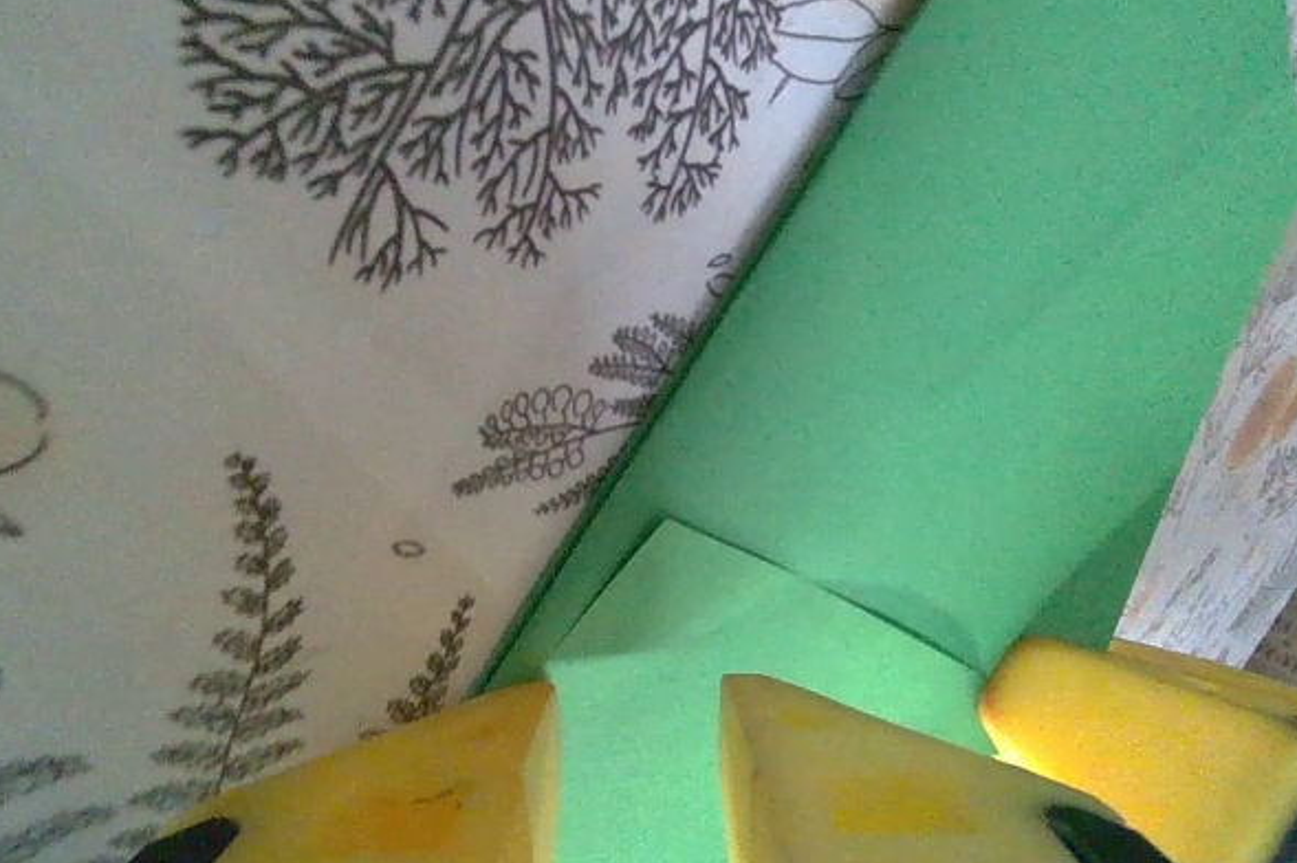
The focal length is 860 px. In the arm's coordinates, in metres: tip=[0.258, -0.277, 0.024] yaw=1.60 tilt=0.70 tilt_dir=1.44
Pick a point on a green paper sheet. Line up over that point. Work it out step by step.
Green paper sheet: at (692, 613)
Spot straight below the gripper: (608, 688)
Gap right in the picture ≈ 0.011 m
Gap up in the picture ≈ 0.006 m
Picture right, in the arm's axes = (cos(yaw), sin(yaw)) = (cos(1.60), sin(1.60)) = (-0.029, 1.000)
Picture up, in the arm's axes = (-sin(yaw), cos(yaw)) = (-1.000, -0.029)
Move = gap right * picture right + gap up * picture up = 0.011 * (-0.029, 1.000) + 0.006 * (-1.000, -0.029) = (-0.006, 0.011) m
New position = tip + move = (0.258, -0.277) + (-0.006, 0.011) = (0.252, -0.266) m
Distance to move = sqrt((-0.006)^2 + 0.011^2) = 0.013 m
Lined up before the move (within 0.02 m)? 0.013 < 0.02, so yes
